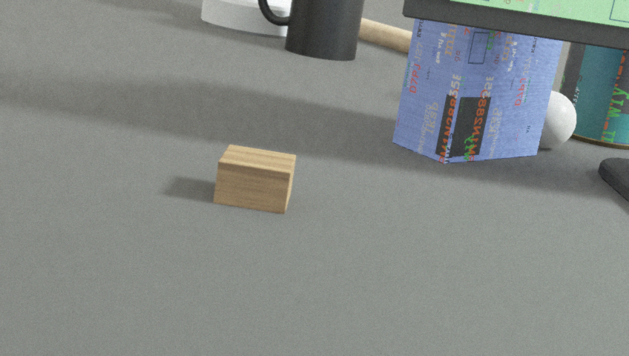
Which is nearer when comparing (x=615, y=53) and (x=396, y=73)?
(x=615, y=53)

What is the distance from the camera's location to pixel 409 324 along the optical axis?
11.02 inches

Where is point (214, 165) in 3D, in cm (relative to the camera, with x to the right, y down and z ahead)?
(-5.1, -0.7, 42.2)

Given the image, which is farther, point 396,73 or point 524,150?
point 396,73

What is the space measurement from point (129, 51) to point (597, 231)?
0.434m

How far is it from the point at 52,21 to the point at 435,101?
0.455m

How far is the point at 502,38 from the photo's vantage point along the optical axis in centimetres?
49.0

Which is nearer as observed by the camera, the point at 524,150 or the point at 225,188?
the point at 225,188

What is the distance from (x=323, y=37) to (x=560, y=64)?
41.0cm

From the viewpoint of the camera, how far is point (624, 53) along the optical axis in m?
0.590

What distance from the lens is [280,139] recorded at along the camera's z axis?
1.612ft

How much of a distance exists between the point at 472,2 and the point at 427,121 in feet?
0.310

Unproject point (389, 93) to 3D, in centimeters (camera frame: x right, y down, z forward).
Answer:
(6.3, -7.0, 69.1)

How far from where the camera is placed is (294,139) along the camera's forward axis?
49.6 centimetres

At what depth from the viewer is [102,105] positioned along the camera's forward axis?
0.506m

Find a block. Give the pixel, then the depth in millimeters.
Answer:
(254, 179), 362 millimeters

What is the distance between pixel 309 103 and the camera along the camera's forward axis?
1.985 feet

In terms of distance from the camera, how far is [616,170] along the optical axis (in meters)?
0.502
